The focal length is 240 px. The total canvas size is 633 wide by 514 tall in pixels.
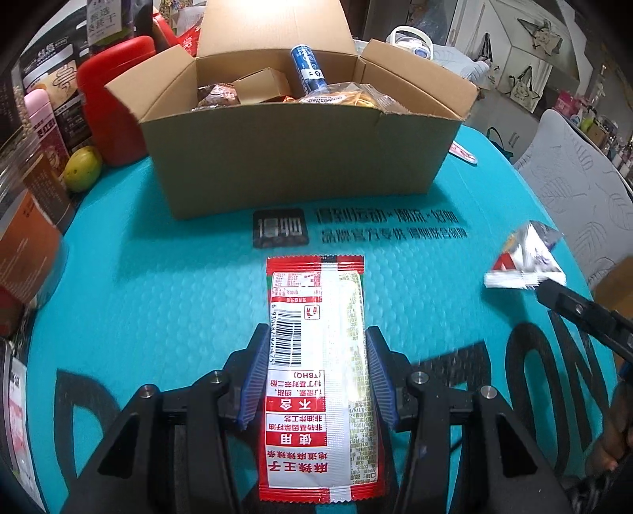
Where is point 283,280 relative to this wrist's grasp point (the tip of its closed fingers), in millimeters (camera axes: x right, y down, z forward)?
(-17, -28, 2)

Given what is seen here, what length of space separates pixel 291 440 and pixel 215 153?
156mm

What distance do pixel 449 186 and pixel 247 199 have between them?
0.695 ft

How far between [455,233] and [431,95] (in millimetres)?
135

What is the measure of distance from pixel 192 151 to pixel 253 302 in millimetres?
98

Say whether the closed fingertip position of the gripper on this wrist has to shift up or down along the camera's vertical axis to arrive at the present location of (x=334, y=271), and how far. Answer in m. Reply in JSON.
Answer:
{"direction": "up", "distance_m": 0.033}

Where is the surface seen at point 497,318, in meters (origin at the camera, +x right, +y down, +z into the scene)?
(0.138, 0.038, 0.144)

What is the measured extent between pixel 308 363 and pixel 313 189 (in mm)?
123

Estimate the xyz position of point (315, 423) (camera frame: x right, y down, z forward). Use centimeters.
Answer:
(0.0, 6.8, 9.1)

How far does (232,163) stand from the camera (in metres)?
0.135

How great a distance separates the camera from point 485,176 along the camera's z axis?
0.260m

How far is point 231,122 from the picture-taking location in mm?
109

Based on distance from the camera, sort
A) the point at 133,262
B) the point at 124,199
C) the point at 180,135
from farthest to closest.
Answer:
the point at 124,199 → the point at 133,262 → the point at 180,135

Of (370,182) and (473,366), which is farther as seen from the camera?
(370,182)

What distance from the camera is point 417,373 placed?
7.6 cm

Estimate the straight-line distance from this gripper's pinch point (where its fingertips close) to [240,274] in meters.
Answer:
0.057

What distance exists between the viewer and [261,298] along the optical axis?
137 millimetres

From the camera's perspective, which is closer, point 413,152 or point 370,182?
point 413,152

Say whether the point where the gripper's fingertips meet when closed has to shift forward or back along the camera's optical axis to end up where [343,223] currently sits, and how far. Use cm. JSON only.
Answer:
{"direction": "forward", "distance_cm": 4.6}

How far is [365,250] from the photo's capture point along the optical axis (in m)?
0.164

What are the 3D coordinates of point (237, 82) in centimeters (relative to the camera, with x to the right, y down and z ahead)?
(-8.2, -19.5, 19.0)

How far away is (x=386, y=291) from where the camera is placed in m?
0.148

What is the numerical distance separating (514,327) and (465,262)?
70mm

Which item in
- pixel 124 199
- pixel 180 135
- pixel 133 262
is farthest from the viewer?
pixel 124 199

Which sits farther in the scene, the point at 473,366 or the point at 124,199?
the point at 124,199

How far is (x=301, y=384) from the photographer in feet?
0.331

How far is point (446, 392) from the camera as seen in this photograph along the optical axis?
0.213 feet
